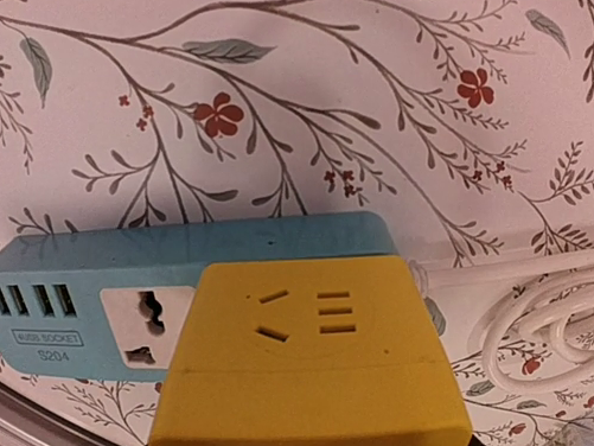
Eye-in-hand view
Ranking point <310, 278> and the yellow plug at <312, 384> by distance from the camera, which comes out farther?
point <310, 278>
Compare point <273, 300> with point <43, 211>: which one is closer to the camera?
point <273, 300>
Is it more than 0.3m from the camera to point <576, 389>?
nope
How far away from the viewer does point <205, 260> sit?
approx. 0.12m
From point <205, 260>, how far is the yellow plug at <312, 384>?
approx. 0.06m
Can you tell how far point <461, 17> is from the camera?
approx. 0.12m
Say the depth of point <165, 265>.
approx. 0.12m
